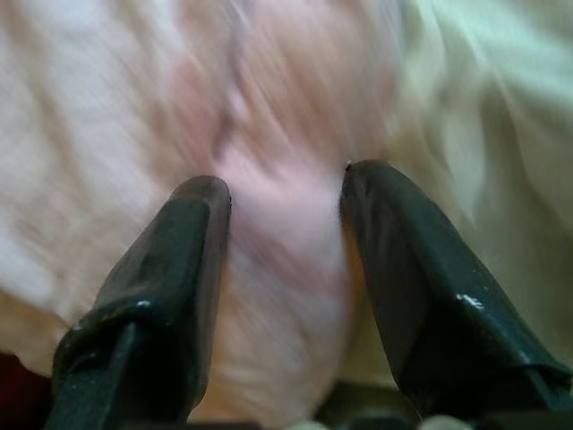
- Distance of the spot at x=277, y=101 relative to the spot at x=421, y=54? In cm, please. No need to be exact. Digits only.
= 4
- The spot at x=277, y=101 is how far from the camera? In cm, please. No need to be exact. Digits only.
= 9
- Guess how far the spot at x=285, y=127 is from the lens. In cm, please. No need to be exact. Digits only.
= 9
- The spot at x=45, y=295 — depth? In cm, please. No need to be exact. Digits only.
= 12
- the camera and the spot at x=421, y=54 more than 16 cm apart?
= no
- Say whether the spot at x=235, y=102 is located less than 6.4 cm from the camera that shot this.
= no
